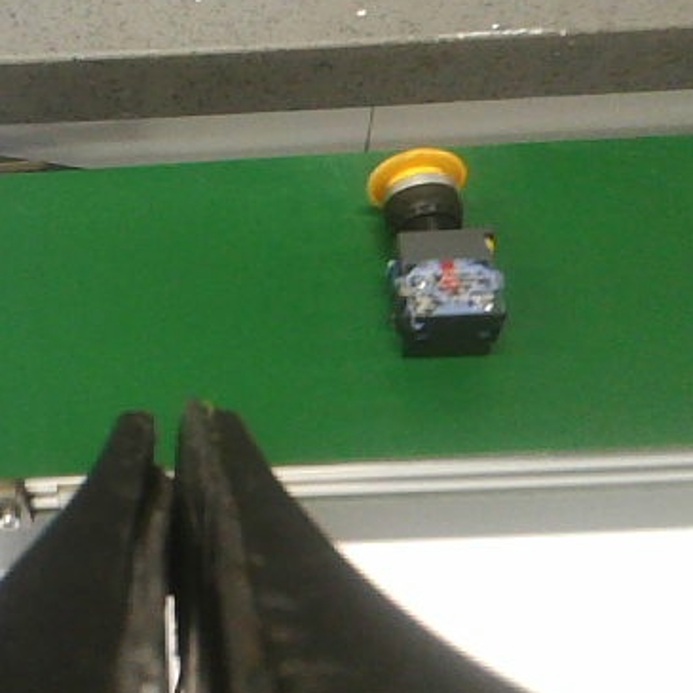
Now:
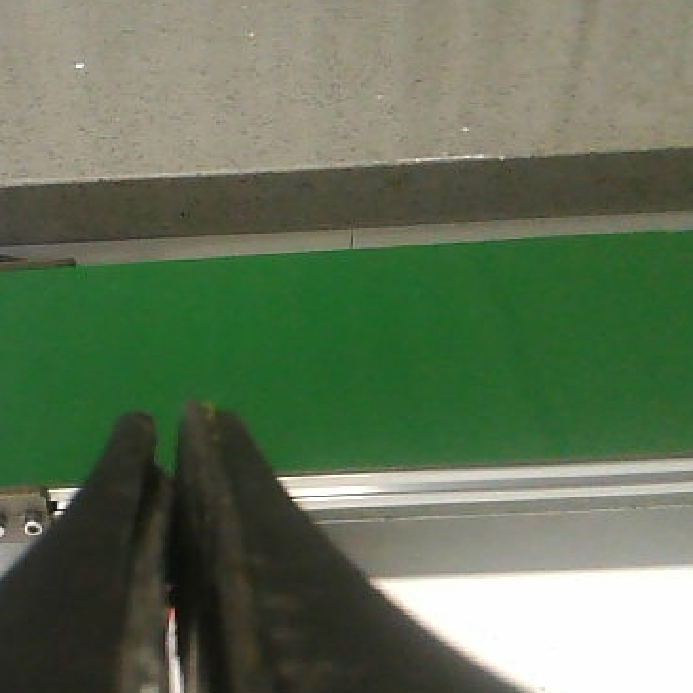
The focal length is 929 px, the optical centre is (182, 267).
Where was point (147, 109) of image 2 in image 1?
out of view
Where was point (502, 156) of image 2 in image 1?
[562, 30]
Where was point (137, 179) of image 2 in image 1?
[119, 57]
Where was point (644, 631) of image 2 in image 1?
[675, 609]
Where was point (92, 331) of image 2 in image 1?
[70, 265]
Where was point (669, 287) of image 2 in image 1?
out of view
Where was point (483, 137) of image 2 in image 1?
[540, 1]
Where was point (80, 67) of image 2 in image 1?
out of view
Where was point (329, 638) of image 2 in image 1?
on the gripper
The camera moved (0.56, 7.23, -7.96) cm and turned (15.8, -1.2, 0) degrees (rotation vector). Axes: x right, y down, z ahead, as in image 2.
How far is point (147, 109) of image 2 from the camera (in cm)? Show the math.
Same point in image 1: out of view, so can't triangulate
Depth ≈ 58.3 cm
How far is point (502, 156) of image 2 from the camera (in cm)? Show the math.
Same point in image 1: (562, 30)
Lens distortion: small
Corrected for the turn = (562, 30) rotated by (-15.8, 1.2, 0) degrees = (573, 290)
Parallax in y = 290 - 156 = 134 px
Pixels from centre = 290 - 267 = 23 px
Depth = (focal length * move down - pixels from centre * move ahead) / parallax = (929 * 7.23 - 23 * (-7.96)) / 134 = (6716.67 - (-183.08)) / 134 = 6899.75 / 134 = 51.5 cm
